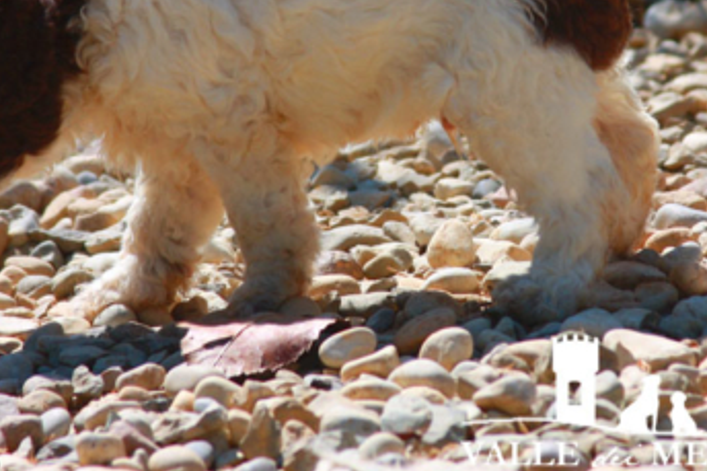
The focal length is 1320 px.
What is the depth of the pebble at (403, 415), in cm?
283.6
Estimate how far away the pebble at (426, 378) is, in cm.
306.8
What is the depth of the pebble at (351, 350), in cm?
330.5
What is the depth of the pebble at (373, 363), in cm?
319.3
